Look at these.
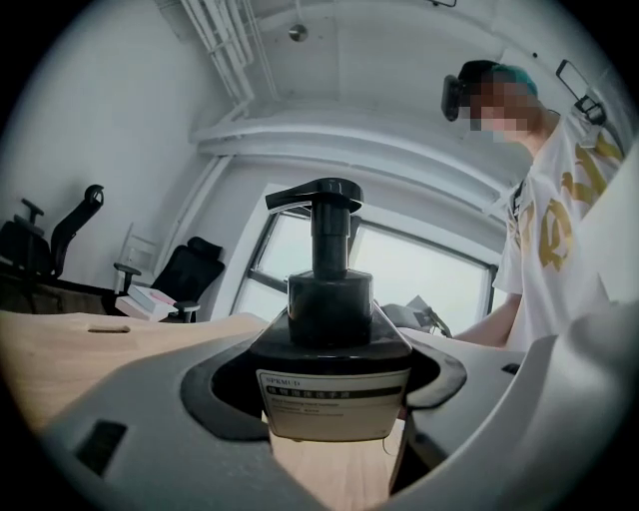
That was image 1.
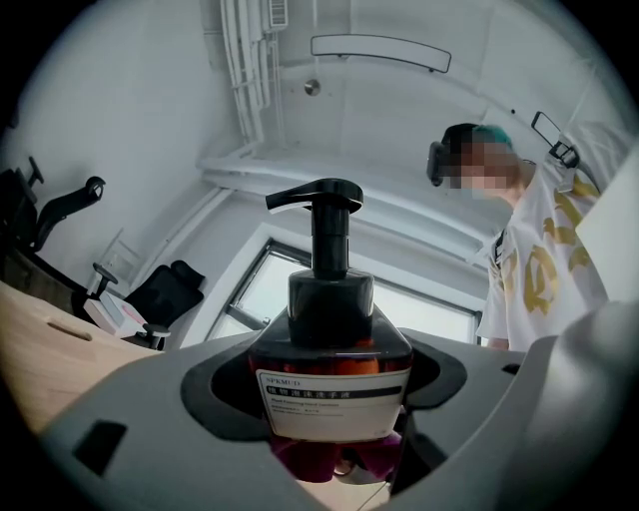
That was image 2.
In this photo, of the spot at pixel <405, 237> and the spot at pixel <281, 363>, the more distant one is the spot at pixel <405, 237>.
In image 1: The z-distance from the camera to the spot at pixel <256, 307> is 55.4 inches.
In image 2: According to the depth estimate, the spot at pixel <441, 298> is 53.4 inches from the camera.
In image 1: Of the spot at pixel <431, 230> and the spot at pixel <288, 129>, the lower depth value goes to the spot at pixel <288, 129>.
